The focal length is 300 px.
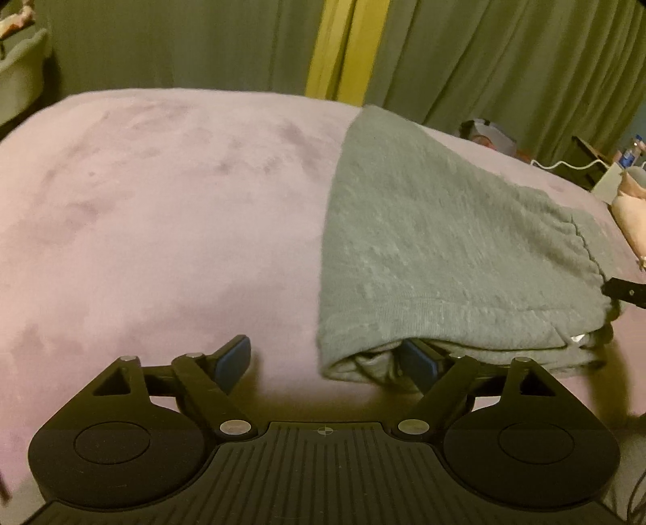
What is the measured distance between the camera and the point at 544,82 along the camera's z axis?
0.907 meters

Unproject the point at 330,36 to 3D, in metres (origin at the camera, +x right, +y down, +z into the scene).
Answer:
(0.030, -0.895, 0.918)

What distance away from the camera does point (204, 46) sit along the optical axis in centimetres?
90.8

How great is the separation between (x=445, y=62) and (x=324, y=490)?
1404 millimetres

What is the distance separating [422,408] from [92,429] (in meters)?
0.083

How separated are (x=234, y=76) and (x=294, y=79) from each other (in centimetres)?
25.3

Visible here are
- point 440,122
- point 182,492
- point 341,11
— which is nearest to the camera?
point 182,492

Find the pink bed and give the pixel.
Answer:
[162, 226]

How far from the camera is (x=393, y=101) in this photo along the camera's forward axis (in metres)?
1.158

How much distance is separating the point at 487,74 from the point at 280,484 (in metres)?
1.505

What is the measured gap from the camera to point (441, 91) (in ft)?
3.621

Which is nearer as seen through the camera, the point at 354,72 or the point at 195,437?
the point at 195,437

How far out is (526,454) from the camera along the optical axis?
0.046 meters

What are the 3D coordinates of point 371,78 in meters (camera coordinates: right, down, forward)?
(0.201, -0.780, 1.058)

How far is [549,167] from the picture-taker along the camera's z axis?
112.3cm

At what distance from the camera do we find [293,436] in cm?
6.0

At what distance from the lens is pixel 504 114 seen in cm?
112.6

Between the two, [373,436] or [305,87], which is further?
[305,87]

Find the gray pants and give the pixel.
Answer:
(436, 250)
